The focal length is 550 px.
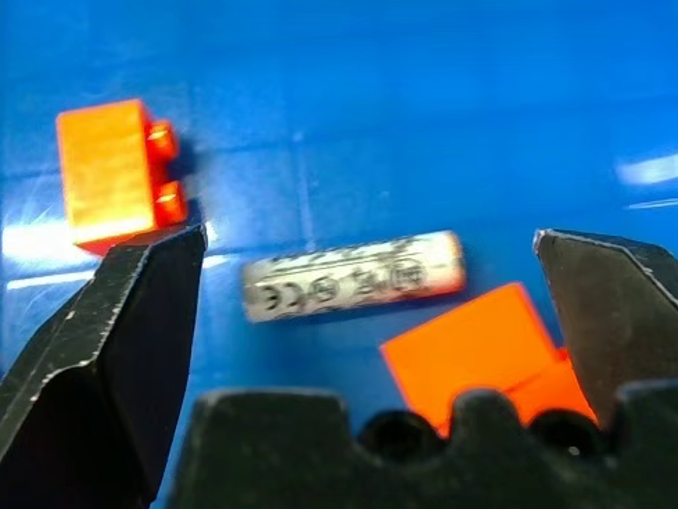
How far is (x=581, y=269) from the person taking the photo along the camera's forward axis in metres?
0.09

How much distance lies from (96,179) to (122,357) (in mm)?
62

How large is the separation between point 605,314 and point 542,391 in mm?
25

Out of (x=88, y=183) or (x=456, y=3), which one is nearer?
(x=88, y=183)

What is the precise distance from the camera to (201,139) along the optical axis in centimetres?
13.2

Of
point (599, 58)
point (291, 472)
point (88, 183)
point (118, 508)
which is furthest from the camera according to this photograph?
point (599, 58)

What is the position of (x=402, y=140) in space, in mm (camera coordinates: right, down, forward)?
(15, -28, 132)

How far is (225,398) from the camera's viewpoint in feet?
0.17

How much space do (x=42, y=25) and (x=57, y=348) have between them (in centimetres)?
11.3

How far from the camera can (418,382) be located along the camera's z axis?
105mm

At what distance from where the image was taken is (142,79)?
135 mm

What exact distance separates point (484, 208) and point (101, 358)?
0.09m

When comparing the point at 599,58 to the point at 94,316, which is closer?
the point at 94,316

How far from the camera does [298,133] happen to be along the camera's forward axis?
0.434ft

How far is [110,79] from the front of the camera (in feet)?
0.44

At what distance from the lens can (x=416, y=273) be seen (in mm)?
113

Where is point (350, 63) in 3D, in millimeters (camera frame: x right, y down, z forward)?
(3, -48, 136)

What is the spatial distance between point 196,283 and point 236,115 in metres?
0.05

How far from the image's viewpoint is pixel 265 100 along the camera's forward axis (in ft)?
0.44

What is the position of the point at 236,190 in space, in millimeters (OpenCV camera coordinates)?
(-24, -15, 129)

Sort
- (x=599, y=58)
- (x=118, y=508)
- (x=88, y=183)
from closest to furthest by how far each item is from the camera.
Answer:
1. (x=118, y=508)
2. (x=88, y=183)
3. (x=599, y=58)

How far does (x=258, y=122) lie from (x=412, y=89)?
0.128ft

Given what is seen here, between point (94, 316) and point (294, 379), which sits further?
point (294, 379)
